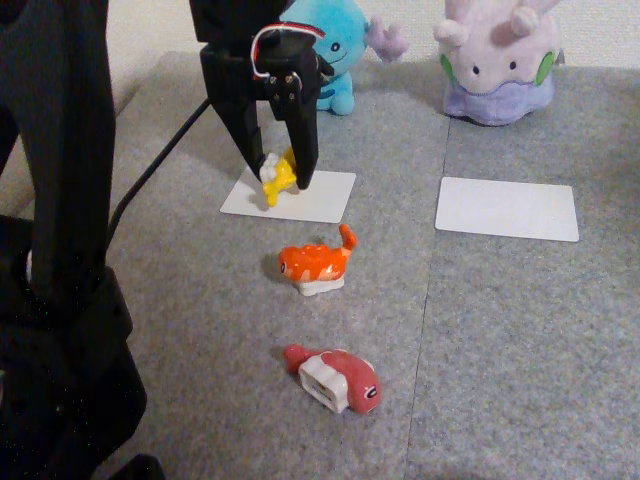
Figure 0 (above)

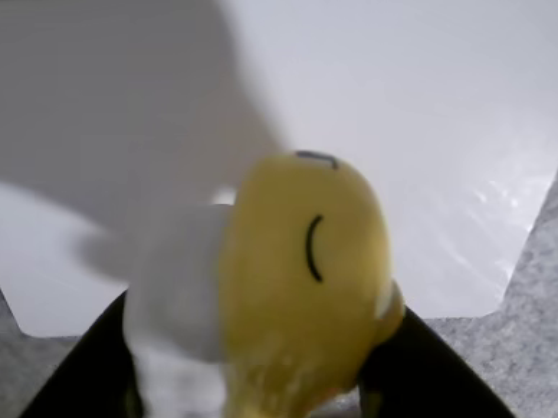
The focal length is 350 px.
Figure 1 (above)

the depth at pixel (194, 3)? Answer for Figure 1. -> 92 mm
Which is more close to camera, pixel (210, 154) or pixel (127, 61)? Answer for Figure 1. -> Pixel (127, 61)
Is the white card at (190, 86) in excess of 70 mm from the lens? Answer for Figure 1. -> Yes
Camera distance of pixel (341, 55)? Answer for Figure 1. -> 110 mm
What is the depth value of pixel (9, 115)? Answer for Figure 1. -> 99 mm
